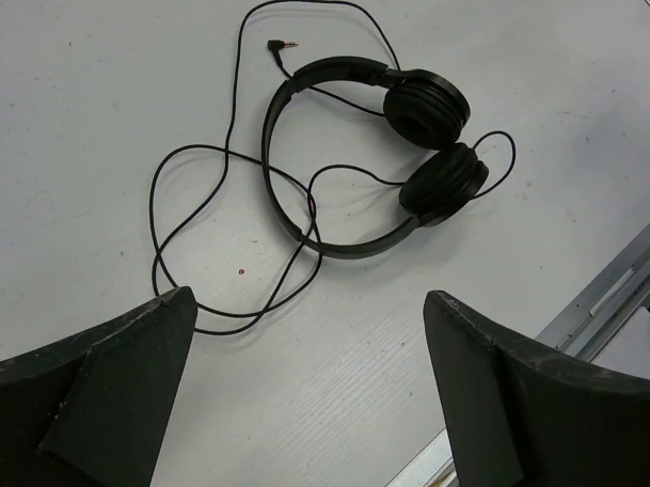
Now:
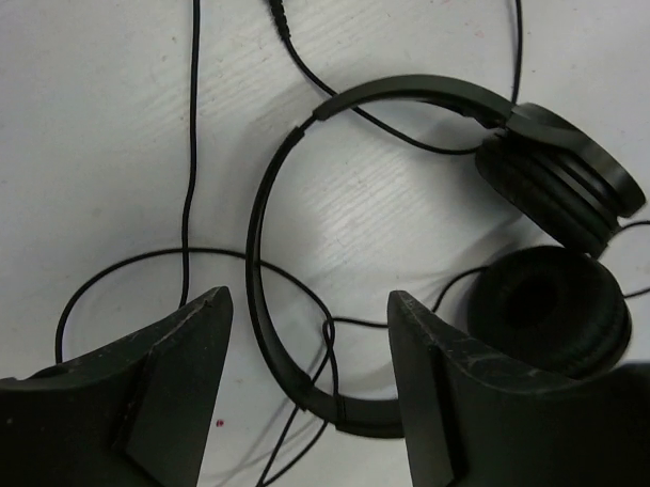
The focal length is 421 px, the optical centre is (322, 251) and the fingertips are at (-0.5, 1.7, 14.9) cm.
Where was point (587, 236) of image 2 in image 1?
[447, 123]
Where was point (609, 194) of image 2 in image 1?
[454, 101]
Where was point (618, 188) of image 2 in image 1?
[456, 97]
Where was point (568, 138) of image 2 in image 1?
[423, 73]
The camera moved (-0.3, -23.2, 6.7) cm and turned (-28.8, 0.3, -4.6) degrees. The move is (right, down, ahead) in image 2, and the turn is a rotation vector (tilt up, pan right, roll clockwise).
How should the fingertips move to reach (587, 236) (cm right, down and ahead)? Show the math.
Same point in image 1: (447, 123)
Lens distortion: small
Corrected for the turn = (447, 123) rotated by (28.8, -0.3, 4.6) degrees = (513, -163)
Disparity in y = -163 - 236 = -399 px
Pixels from centre = -163 - 251 = -414 px
Depth = (focal length × move down - pixels from centre × move ahead) / disparity = (421 × (-23.2) - (-414) × 6.7) / (-399) = (-9767.2 - (-2773.8)) / (-399) = -6993.4 / (-399) = 17.5 cm
Right of the camera ≈ 11.2 cm
Down from the camera ≈ -0.6 cm
From the fingertips = (right, down, depth) - fingertips = (11.2, -0.6, 17.5) - (-0.5, 1.7, 14.9) = (11.7, -2.3, 2.6) cm
Between the fingers? no
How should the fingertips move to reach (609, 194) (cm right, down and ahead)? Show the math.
Same point in image 1: (454, 101)
Lens distortion: small
Corrected for the turn = (454, 101) rotated by (28.8, -0.3, 4.6) degrees = (532, -203)
Disparity in y = -203 - 194 = -397 px
Pixels from centre = -203 - 251 = -454 px
Depth = (focal length × move down - pixels from centre × move ahead) / disparity = (421 × (-23.2) - (-454) × 6.7) / (-397) = (-9767.2 - (-3041.8)) / (-397) = -6725.4 / (-397) = 16.9 cm
Right of the camera ≈ 11.7 cm
Down from the camera ≈ -2.3 cm
From the fingertips = (right, down, depth) - fingertips = (11.7, -2.3, 16.9) - (-0.5, 1.7, 14.9) = (12.2, -4.0, 2.0) cm
Between the fingers? no
